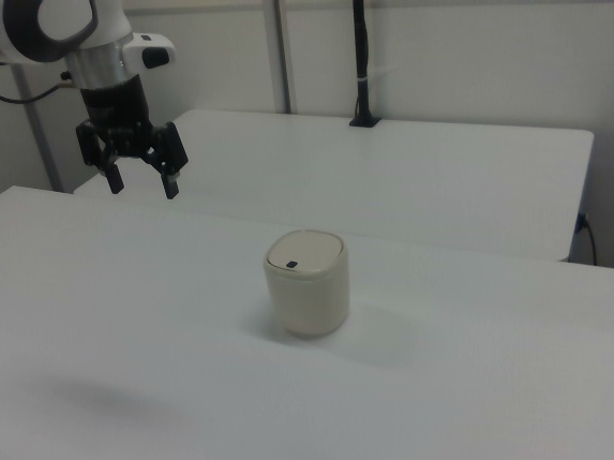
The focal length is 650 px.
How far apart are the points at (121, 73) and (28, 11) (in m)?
0.145
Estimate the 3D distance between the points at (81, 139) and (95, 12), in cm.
20.2
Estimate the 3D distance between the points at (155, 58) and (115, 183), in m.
0.202
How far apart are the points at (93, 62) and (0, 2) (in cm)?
13.1
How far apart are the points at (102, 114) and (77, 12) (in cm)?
14.2
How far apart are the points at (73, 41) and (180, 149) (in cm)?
19.9
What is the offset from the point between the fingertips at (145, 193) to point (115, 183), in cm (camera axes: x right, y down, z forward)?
-4.3, -1.4, 0.6
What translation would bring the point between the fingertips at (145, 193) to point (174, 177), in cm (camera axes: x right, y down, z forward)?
4.6, -1.8, -3.6
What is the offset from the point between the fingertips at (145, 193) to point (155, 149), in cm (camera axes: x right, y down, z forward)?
2.2, -5.4, -4.1
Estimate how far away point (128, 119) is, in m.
0.807
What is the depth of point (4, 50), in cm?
67.1
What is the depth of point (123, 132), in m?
0.839
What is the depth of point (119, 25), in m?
0.755
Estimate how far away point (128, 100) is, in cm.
79.7
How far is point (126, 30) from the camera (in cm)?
76.7
